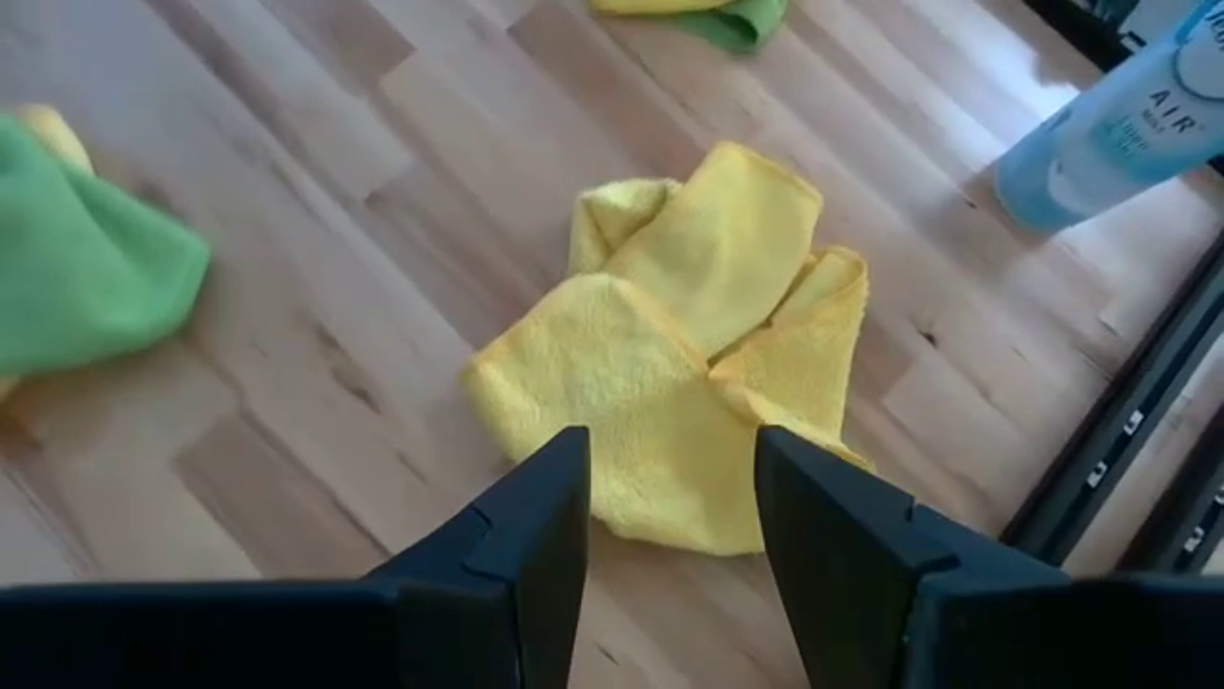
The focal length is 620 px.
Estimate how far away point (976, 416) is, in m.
0.33
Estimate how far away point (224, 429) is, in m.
0.28
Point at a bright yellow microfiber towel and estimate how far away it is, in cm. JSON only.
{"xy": [681, 347], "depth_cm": 29.0}
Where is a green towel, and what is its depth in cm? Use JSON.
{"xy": [737, 27], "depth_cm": 36.1}
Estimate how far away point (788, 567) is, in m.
0.09
